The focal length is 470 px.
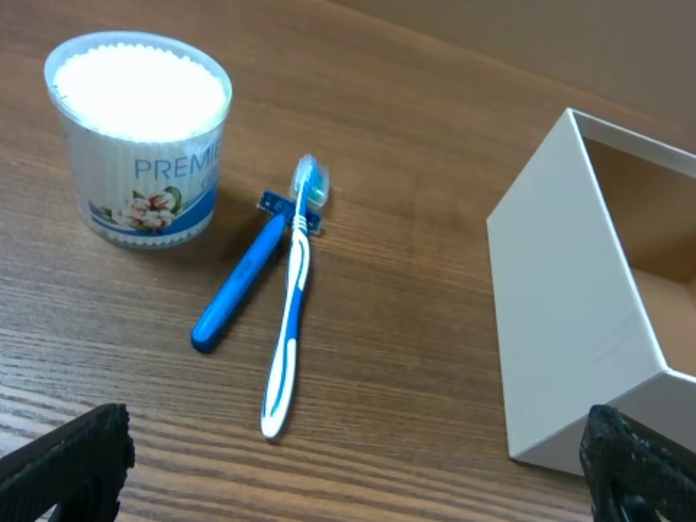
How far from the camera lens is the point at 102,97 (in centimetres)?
21.1

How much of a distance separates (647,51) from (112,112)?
61.5 cm

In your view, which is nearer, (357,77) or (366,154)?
(366,154)

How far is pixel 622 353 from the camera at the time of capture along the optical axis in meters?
0.184

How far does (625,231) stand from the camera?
0.351 metres

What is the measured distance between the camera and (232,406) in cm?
21.9

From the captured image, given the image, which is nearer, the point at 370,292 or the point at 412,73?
the point at 370,292

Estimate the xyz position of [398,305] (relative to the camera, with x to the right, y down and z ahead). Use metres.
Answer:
(0.030, 0.027, 0.285)

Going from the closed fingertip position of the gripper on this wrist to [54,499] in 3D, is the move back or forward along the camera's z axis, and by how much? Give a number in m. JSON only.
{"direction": "back", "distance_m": 0.021}

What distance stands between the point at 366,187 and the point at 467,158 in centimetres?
11.8

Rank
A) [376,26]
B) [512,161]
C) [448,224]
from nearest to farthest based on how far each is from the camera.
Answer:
1. [448,224]
2. [512,161]
3. [376,26]

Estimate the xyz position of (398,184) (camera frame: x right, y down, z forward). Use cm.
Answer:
(3.8, -5.8, 36.0)

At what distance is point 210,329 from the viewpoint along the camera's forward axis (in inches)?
9.00

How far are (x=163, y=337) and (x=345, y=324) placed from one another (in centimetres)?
9.6

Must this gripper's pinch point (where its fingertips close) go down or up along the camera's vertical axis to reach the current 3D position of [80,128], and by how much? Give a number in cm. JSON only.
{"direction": "up", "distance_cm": 9.0}

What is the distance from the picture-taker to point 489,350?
11.17 inches

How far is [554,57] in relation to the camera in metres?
0.575

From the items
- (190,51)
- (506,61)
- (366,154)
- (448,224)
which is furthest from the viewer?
(506,61)

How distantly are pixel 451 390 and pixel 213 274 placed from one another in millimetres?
146

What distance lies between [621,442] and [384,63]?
0.466m

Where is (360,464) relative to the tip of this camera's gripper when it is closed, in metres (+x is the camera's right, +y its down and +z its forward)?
(0.004, 0.061, 0.124)

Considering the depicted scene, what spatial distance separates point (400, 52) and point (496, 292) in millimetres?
318

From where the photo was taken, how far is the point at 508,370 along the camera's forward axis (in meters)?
0.269

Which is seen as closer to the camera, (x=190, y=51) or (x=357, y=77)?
(x=190, y=51)

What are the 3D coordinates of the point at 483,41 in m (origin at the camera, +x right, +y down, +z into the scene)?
(0.166, -0.268, 0.569)

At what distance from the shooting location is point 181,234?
262 millimetres

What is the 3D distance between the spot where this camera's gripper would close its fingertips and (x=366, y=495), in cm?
13.6
